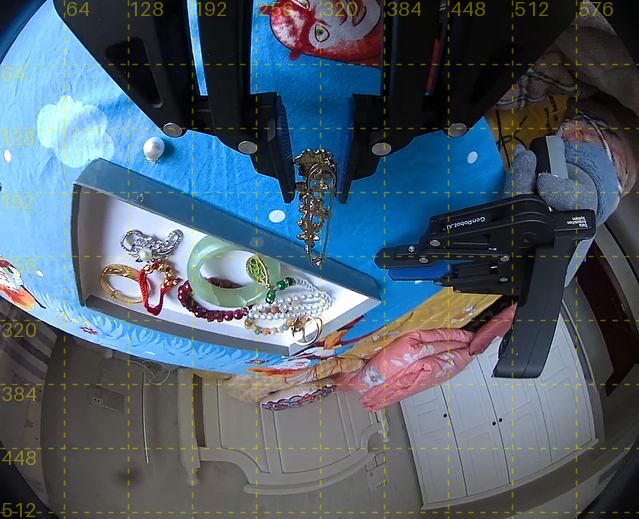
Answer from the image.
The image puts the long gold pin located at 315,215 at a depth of 0.133 m.
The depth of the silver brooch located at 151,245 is 0.162 m.
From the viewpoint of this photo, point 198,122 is 0.069 m away.
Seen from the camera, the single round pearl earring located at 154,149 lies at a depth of 0.110 m.
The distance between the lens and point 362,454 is 1.265 m.
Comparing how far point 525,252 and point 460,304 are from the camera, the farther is point 460,304.
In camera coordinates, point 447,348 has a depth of 1.034 m.
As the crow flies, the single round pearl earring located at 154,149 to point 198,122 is 0.069 m.
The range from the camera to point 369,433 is 1.440 m.
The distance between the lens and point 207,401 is 0.920 m.
